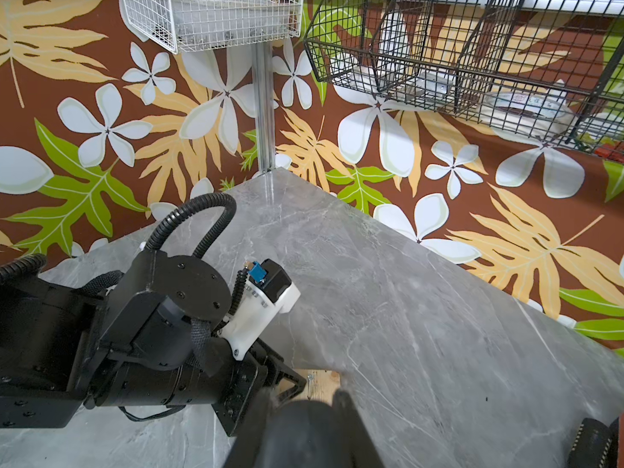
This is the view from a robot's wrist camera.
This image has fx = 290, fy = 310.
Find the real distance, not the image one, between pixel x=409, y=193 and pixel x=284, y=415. 58.0 cm
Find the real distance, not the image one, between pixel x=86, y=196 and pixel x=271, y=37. 45.1 cm
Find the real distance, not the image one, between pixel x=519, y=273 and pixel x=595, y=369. 15.6 cm
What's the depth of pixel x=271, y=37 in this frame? 52.5 cm
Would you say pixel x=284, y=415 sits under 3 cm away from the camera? no
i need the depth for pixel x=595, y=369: 42.6 cm
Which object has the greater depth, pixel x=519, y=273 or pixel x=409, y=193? pixel x=409, y=193
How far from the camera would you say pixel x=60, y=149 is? 48.2 cm
